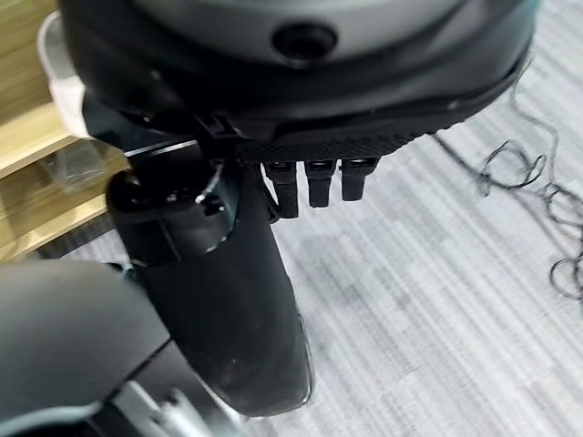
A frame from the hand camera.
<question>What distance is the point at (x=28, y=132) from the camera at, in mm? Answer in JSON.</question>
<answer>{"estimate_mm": 368}</answer>
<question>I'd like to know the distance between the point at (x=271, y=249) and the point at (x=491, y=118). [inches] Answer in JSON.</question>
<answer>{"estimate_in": 36.1}</answer>
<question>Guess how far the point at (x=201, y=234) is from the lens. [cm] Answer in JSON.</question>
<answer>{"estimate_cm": 6.1}</answer>
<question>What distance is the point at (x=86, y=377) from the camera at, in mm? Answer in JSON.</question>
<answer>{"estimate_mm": 52}</answer>
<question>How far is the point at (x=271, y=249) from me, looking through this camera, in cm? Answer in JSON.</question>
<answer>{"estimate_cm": 7.8}</answer>
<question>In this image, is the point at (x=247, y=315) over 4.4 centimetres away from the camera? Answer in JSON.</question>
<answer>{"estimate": true}</answer>
